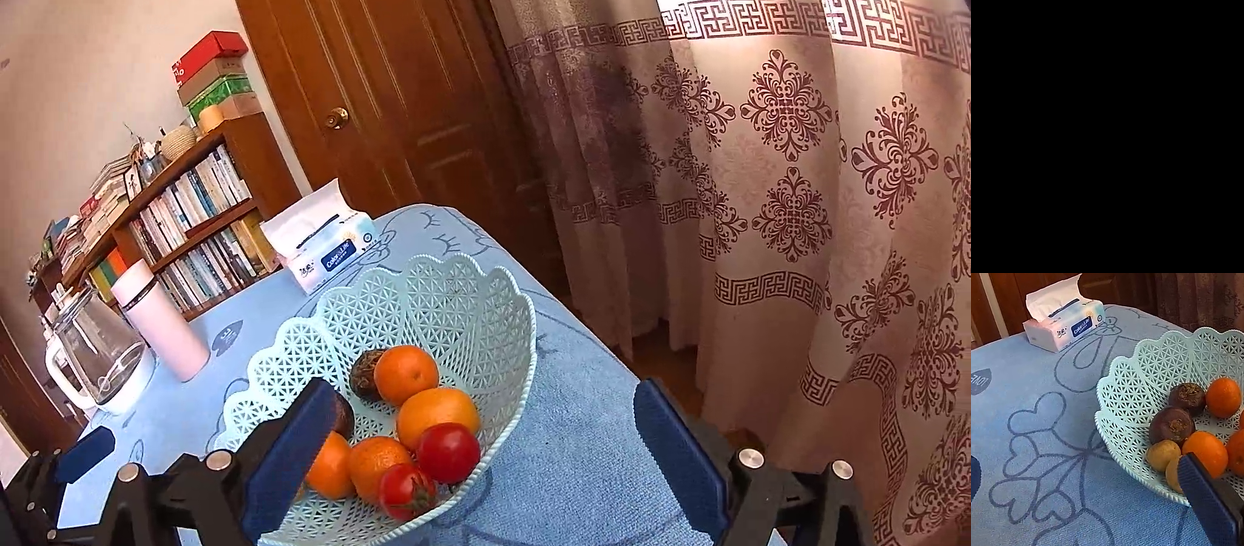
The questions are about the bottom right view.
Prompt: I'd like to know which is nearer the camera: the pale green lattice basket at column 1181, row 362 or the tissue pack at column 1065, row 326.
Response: It's the pale green lattice basket.

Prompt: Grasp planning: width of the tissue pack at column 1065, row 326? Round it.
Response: It's about 15cm across.

